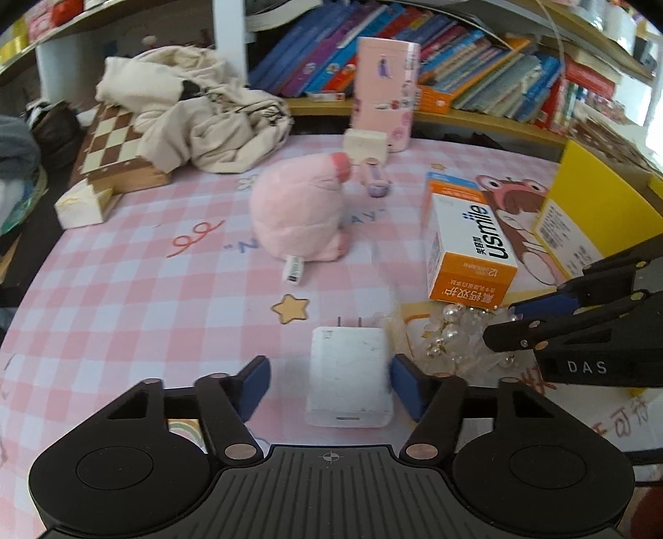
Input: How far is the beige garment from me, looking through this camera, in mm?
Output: 320 millimeters
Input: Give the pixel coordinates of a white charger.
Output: (349, 375)
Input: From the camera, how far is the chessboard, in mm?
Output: 299 millimeters
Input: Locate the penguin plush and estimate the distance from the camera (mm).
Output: Penguin plush not visible
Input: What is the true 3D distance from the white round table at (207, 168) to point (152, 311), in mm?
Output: Not in the image
